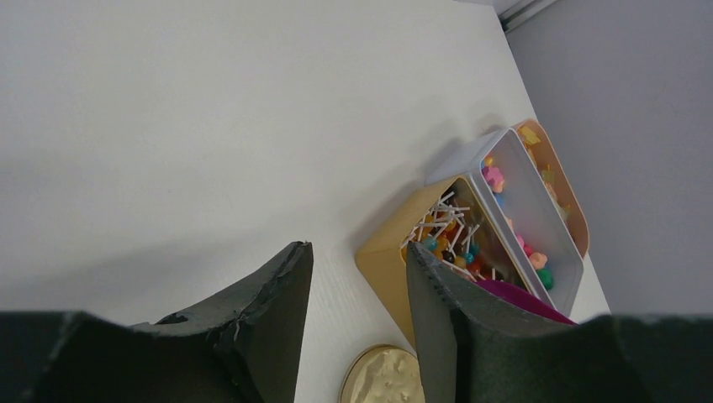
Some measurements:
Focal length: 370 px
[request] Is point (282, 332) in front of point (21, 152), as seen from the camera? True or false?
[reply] true
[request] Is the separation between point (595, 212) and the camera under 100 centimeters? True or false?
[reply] true
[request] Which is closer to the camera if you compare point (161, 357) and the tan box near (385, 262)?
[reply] point (161, 357)
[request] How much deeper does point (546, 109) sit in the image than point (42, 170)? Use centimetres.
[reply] 44.9 centimeters
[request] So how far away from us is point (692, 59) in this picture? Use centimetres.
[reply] 48.6 centimeters
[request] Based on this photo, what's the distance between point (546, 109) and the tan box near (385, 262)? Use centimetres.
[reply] 51.5 centimeters
